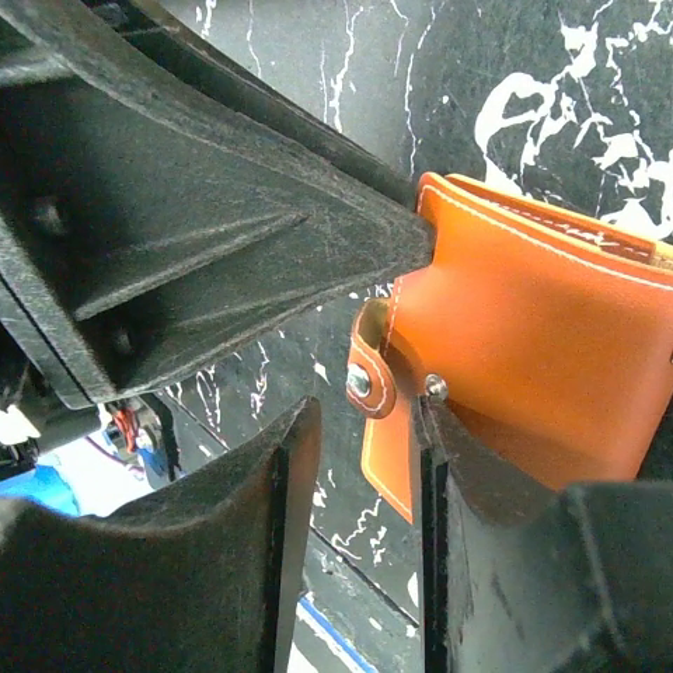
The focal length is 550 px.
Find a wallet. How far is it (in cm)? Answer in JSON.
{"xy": [550, 321], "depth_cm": 11.7}
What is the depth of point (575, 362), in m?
0.116
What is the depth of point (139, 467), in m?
0.448
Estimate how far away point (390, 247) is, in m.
0.128
